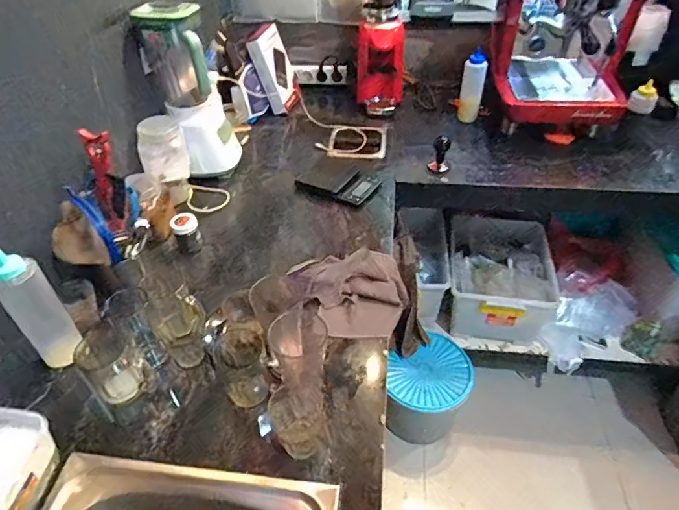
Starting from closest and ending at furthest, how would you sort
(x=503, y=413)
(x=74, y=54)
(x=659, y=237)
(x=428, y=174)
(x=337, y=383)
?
(x=337, y=383), (x=74, y=54), (x=428, y=174), (x=659, y=237), (x=503, y=413)

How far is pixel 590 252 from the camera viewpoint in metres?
1.654

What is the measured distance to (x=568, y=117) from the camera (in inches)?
50.10

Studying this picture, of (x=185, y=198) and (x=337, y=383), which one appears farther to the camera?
(x=185, y=198)

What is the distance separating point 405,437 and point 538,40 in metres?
1.283

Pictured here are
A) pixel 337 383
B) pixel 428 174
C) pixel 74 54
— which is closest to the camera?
pixel 337 383

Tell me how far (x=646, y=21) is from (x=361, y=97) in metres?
0.800

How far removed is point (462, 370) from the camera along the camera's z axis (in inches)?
60.16

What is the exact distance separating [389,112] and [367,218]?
22.48 inches

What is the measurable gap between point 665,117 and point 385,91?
0.801 metres

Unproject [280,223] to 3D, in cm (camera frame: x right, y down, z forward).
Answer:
(-13.9, -7.3, 109.2)

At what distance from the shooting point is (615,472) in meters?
1.542

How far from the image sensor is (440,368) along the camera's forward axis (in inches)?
59.85

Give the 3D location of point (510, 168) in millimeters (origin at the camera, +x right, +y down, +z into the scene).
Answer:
(463, -234, 1291)

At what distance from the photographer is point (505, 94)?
1.336 m

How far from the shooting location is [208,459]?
694mm

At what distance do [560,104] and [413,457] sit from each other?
1.170 m

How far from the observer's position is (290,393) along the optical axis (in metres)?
0.710

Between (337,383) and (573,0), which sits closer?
(337,383)

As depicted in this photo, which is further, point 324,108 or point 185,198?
point 324,108

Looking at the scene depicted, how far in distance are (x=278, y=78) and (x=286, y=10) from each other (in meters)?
0.259

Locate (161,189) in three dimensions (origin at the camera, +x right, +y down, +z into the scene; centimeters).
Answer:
(-39.9, -14.5, 103.6)

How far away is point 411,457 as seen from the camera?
1.581 metres
